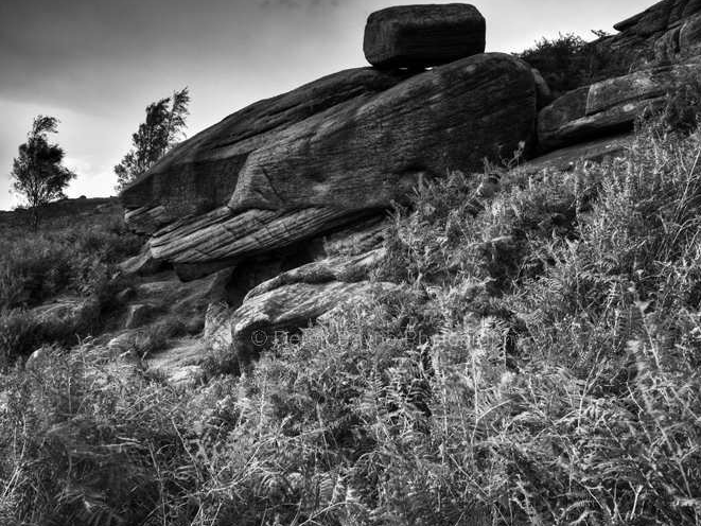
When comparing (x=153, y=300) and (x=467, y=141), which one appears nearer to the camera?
(x=467, y=141)

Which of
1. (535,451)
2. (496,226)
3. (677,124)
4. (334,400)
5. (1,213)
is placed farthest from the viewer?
(1,213)

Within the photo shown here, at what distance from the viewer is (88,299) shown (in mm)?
13297

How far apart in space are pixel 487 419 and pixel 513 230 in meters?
4.08

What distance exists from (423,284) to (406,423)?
135 inches

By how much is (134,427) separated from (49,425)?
0.65m

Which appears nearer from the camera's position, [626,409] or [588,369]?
[626,409]

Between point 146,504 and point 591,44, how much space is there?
2121 cm

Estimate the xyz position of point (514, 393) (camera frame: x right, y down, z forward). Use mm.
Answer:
(954, 762, 2843)

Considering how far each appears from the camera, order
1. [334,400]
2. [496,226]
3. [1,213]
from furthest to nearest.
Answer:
[1,213], [496,226], [334,400]

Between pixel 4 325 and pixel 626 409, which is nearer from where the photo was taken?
pixel 626 409

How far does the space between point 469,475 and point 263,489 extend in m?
1.36

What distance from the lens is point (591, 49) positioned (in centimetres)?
1669

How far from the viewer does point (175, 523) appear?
2.88 metres

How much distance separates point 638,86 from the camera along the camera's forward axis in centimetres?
943

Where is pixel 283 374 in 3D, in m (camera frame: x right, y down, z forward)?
(-0.70, 1.16, 4.96)

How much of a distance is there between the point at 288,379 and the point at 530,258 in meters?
3.06

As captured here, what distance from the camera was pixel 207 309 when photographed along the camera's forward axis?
518 inches

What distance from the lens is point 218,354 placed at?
29.4 feet

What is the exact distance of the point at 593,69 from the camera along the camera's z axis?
14427 mm

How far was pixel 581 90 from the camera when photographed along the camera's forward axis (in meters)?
10.5

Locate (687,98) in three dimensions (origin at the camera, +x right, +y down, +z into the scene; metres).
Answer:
(5.58, -2.74, 8.16)

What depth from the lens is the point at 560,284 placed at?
4.32m
